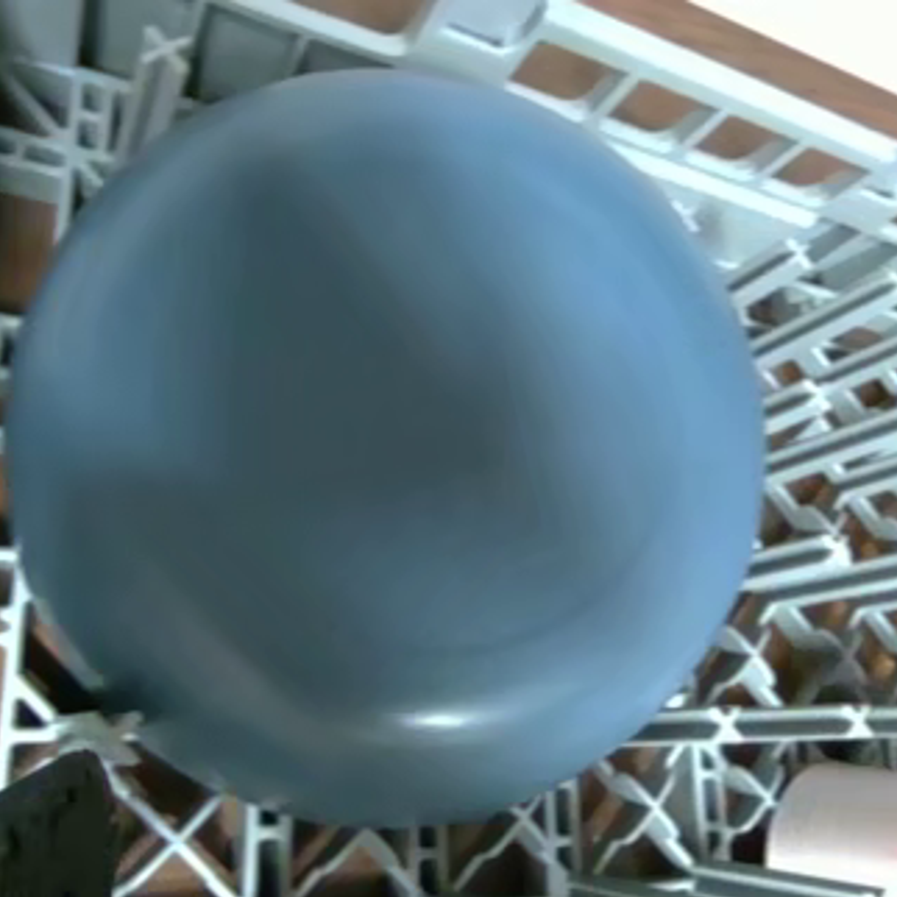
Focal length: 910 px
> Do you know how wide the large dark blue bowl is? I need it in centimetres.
roughly 17.9 cm
